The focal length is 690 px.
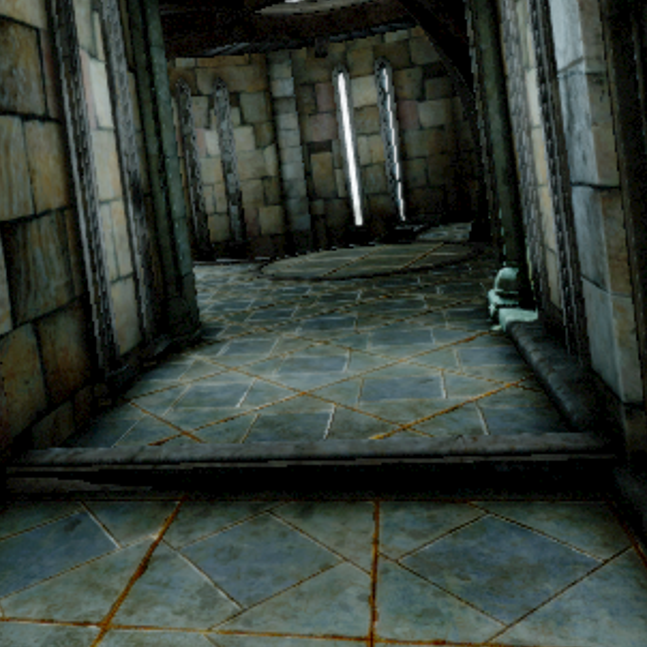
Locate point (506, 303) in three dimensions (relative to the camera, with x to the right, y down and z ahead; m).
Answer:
(1.51, -0.24, 6.28)

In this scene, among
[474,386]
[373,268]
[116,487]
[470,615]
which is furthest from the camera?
[373,268]

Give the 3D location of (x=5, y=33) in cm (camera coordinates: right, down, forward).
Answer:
(-197, -180, 377)

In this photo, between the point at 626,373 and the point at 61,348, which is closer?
the point at 626,373

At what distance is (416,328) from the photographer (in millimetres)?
6436

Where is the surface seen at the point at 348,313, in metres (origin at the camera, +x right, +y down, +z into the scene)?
(0.21, -0.16, 7.30)

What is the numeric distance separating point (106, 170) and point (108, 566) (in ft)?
10.7

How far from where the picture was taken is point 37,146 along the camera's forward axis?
13.6 ft

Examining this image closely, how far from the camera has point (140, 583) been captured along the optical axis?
2866 mm

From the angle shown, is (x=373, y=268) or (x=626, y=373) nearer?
(x=626, y=373)

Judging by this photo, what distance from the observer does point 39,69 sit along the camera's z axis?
4187mm

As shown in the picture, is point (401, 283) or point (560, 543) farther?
point (401, 283)

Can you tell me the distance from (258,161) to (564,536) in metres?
12.5

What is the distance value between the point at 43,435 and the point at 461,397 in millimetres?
2601

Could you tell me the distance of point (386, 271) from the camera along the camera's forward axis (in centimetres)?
968

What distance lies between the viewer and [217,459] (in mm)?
3615

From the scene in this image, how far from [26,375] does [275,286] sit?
562 cm

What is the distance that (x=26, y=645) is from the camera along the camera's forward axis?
8.30ft

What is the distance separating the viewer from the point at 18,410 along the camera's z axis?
388 cm

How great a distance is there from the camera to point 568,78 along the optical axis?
3.14 meters

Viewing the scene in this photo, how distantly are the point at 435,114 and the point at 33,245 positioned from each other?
11687mm

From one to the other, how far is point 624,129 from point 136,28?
4665 mm

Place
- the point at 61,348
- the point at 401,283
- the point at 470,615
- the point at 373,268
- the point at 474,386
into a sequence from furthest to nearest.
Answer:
the point at 373,268
the point at 401,283
the point at 474,386
the point at 61,348
the point at 470,615
